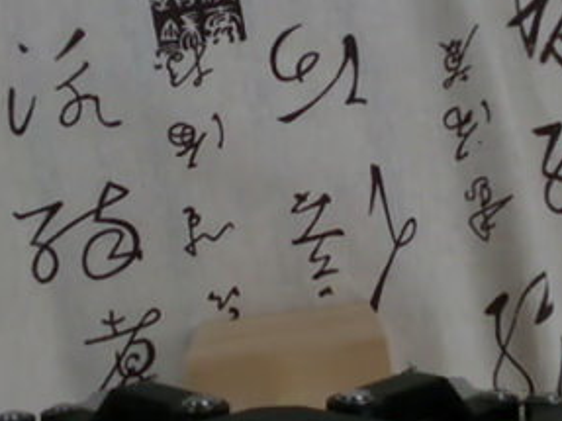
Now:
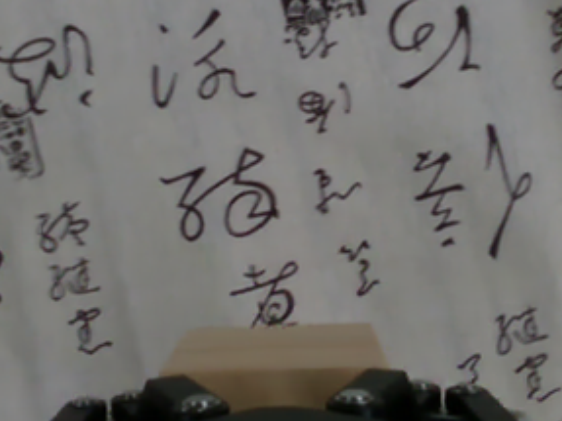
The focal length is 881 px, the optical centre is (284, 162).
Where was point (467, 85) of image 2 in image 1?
[351, 120]
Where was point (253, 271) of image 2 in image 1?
[112, 318]
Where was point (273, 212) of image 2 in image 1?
[136, 253]
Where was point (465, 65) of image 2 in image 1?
[350, 99]
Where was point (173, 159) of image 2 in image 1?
[27, 192]
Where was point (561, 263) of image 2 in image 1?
[447, 318]
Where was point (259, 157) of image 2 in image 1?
[123, 192]
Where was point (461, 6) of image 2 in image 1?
[348, 35]
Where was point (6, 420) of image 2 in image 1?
out of view
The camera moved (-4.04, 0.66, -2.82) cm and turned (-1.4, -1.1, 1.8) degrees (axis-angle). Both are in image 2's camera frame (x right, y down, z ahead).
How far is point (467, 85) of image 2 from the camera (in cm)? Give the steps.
In image 1: (351, 120)
Lens distortion: small
With the camera's turn undone = (351, 120) rotated by (1.4, 1.1, -1.8) degrees = (366, 96)
Shift in x = 366 - 467 = -101 px
Pixels from centre = 366 - 284 = 82 px
Depth = (focal length · move right - pixels from centre · move ahead) / shift = (881 · (-4.04) - 82 · (-2.82)) / (-101) = (-3559.24 - (-231.24)) / (-101) = -3328 / (-101) = 33.0 cm
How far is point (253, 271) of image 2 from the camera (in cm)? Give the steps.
In image 1: (112, 318)
Lens distortion: small
With the camera's turn undone = (112, 318) rotated by (1.4, 1.1, -1.8) degrees = (135, 300)
Shift in x = 135 - 253 = -118 px
Pixels from centre = 135 - 284 = -149 px
Depth = (focal length · move right - pixels from centre · move ahead) / shift = (881 · (-4.04) - (-149) · (-2.82)) / (-118) = (-3559.24 - 420.18) / (-118) = -3979.42 / (-118) = 33.7 cm
